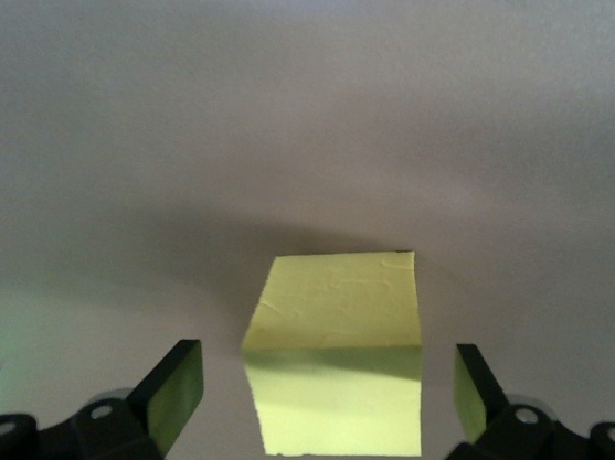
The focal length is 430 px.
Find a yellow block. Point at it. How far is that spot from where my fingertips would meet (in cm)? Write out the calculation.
Where the fingertips would meet: pixel (328, 365), depth ≈ 16.4 cm
Yellow block: pixel (331, 348), depth ≈ 14.2 cm
Forward = object depth - fingertip depth = 14.2 - 16.4 = -2.2 cm
Right of the fingertips ≈ 0.2 cm
Down from the fingertips ≈ -1.4 cm
Distance = sqrt(forward^2 + right^2 + down^2) = sqrt((-2.2)^2 + 0.2^2 + (-1.4)^2) = 2.6 cm
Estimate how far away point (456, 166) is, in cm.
17.7
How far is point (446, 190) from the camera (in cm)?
18.2
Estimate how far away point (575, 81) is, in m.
0.159
